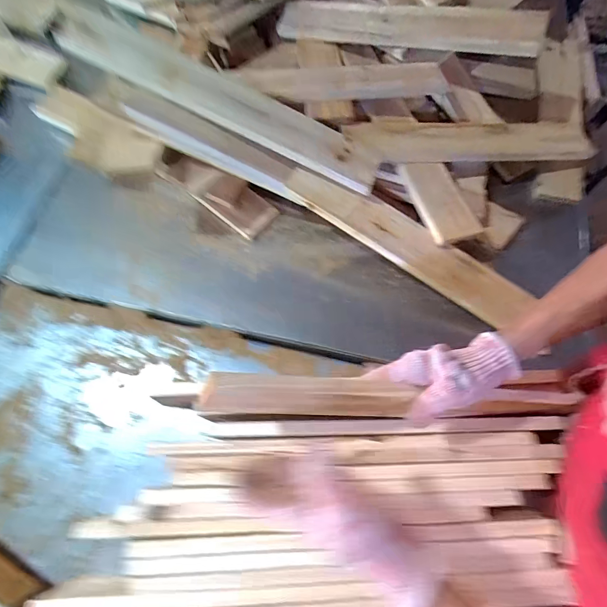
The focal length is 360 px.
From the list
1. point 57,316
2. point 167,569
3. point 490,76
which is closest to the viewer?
point 167,569

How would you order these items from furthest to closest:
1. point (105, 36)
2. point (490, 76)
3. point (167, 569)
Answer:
point (490, 76)
point (105, 36)
point (167, 569)

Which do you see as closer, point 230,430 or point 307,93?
point 230,430

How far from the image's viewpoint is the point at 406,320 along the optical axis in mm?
600

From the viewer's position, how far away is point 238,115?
21.48 inches

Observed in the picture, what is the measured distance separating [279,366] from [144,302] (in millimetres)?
253

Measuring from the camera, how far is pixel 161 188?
2.400 feet

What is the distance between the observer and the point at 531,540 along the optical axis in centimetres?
41.2

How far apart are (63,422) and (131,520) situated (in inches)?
8.58

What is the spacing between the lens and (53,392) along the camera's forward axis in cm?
57.8

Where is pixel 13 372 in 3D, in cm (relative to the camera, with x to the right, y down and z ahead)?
(-46.6, 11.1, 59.1)

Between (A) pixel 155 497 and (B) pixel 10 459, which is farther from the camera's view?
(B) pixel 10 459

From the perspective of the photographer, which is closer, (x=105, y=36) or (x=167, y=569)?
(x=167, y=569)

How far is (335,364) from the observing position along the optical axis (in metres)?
0.58

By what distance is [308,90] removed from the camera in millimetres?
623

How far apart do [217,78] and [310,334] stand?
0.44 metres

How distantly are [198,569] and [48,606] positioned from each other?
166mm

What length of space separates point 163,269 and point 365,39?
592 millimetres

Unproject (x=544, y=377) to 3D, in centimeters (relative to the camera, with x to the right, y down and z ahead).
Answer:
(34.2, 10.4, 49.8)

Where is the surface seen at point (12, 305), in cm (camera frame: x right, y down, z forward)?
(-49.8, 0.4, 63.0)

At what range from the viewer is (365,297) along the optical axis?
2.042ft

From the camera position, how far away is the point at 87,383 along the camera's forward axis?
1.906ft

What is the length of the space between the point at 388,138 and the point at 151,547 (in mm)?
694
